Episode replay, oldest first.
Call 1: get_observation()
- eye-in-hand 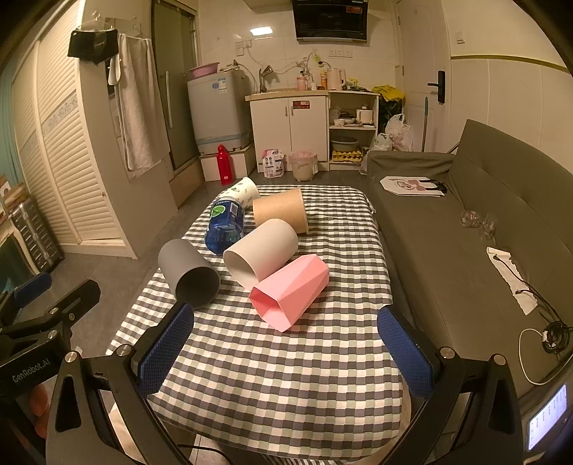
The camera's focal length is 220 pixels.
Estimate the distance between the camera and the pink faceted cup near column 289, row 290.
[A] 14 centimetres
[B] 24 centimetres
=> B
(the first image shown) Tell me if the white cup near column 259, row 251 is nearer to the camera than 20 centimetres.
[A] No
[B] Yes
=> A
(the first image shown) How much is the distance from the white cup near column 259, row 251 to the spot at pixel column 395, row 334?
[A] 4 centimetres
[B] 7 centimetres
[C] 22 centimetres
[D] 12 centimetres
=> C
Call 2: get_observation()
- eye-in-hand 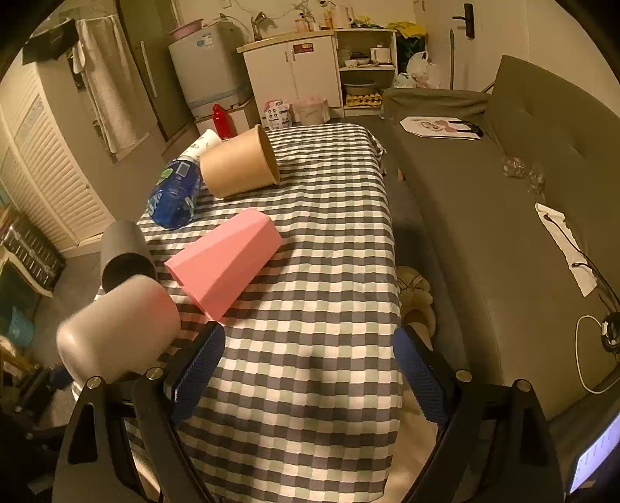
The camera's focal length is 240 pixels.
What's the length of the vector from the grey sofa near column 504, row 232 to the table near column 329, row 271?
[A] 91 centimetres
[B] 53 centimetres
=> B
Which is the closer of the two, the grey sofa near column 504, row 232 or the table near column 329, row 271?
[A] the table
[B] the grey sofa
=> A
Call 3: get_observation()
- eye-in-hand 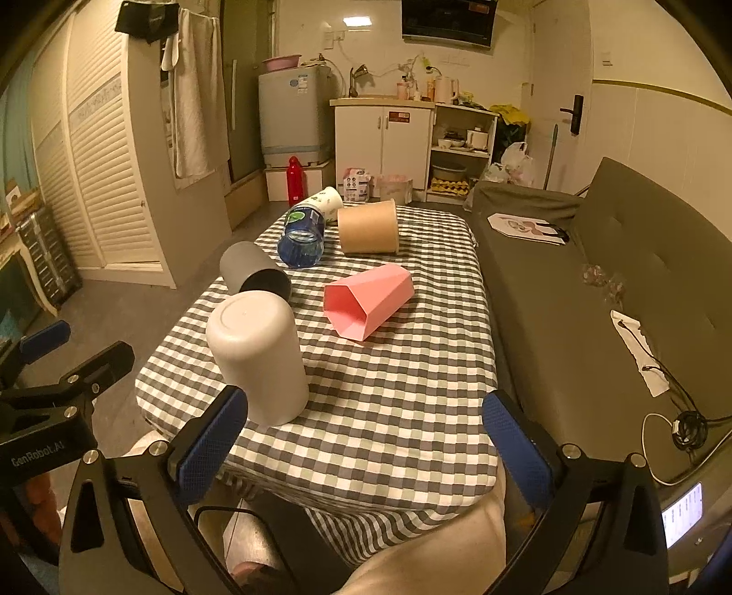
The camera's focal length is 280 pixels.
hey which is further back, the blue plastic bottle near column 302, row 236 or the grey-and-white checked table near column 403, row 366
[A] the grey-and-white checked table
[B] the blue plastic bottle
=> B
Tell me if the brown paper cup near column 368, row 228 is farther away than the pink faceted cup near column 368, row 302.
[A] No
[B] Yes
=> B
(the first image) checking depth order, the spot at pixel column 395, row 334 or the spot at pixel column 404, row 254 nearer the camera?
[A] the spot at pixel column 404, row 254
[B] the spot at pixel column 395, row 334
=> B
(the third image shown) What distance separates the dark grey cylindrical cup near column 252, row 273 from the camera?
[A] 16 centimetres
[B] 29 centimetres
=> B
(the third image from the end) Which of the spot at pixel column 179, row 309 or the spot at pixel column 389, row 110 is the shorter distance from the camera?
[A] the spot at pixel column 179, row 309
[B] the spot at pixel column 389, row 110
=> A
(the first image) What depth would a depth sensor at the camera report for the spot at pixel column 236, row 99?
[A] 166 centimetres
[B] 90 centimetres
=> A
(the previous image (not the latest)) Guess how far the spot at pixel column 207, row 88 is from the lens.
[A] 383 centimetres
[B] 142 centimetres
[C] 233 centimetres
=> B
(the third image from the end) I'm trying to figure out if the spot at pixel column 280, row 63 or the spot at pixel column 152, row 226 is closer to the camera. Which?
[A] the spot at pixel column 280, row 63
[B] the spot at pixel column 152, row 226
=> B
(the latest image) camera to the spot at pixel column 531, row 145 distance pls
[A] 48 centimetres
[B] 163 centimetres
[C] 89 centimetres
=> B
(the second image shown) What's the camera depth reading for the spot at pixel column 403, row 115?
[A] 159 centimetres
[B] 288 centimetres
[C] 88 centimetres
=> C
